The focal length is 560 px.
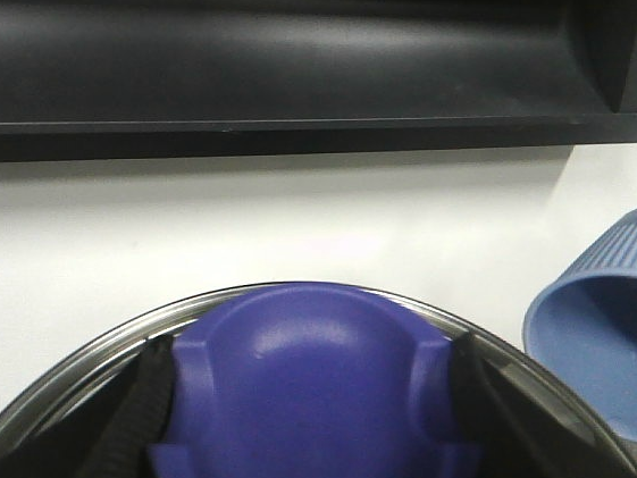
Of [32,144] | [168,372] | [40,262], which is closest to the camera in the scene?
[168,372]

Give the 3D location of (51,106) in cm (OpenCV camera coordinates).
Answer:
(-15.2, -7.6, 31.8)

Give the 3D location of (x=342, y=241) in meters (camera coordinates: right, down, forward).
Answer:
(0.020, 0.002, 0.459)

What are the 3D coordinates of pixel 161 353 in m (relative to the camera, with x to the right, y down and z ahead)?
(-0.029, 0.021, 0.103)

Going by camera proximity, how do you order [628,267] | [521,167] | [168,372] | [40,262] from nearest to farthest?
[168,372]
[628,267]
[40,262]
[521,167]

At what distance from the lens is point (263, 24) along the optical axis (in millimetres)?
363

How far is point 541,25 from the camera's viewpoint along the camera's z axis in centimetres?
43.0

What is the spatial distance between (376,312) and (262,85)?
265 millimetres

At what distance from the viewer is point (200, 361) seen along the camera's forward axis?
4.28 inches

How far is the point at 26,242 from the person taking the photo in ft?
1.270

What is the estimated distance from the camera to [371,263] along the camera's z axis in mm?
473

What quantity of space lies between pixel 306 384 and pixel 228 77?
0.275 metres

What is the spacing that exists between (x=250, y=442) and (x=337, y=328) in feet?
0.095

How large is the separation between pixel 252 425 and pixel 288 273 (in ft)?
1.137

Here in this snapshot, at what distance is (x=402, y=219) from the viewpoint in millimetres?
470

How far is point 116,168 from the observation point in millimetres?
390

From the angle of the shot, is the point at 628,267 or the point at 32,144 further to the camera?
the point at 32,144

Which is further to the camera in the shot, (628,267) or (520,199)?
(520,199)

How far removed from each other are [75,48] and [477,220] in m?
0.339

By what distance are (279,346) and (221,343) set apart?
1.2 centimetres

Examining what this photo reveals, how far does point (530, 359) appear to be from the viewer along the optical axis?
7.36 inches

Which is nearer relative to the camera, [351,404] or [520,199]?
[351,404]

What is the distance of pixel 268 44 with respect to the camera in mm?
362
